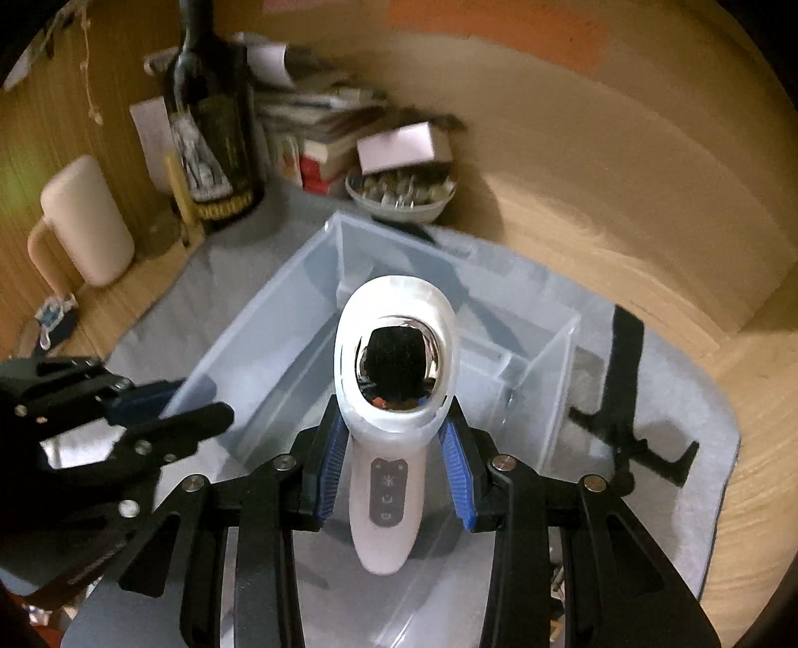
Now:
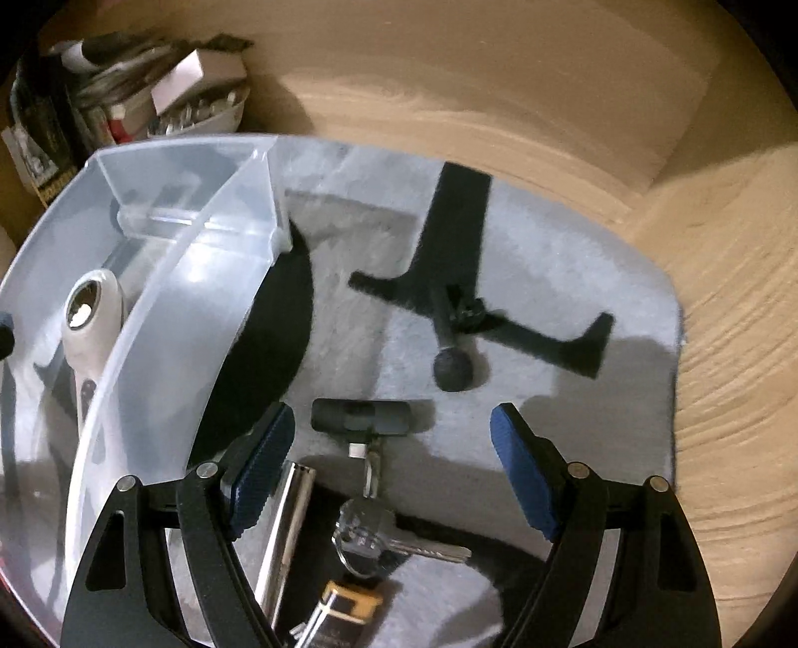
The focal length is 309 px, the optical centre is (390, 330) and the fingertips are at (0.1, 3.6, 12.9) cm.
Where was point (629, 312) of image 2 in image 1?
[708, 441]
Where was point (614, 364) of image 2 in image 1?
[693, 477]
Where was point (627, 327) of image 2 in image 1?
[705, 452]
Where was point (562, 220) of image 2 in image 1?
[684, 368]
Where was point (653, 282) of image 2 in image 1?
[727, 420]
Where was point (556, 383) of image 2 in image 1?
[663, 491]
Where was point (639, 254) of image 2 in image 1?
[721, 393]
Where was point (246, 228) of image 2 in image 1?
[504, 357]
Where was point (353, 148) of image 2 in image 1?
[550, 275]
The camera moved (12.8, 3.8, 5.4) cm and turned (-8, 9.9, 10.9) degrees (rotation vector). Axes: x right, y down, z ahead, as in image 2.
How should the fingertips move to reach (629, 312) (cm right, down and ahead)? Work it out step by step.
Same point in image 1: (708, 441)
Lens distortion: too large to triangulate
Depth by eye ≈ 17.4 cm
Right of the camera ≈ 17.3 cm
Down from the camera ≈ -1.3 cm
Offset = (right, down, depth) - fingertips = (17.3, -1.3, 17.4) - (0.1, 3.6, 12.9) = (17.2, -4.9, 4.5) cm
Would the fingertips close on that exact spot? no
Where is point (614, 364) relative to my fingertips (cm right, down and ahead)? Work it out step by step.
Same point in image 1: (693, 477)
Lens distortion: too large to triangulate
Depth by eye ≈ 16.4 cm
Right of the camera ≈ 14.8 cm
Down from the camera ≈ 2.3 cm
Offset = (right, down, depth) - fingertips = (14.8, 2.3, 16.4) - (0.1, 3.6, 12.9) = (14.7, -1.3, 3.5) cm
Would the fingertips close on that exact spot? no
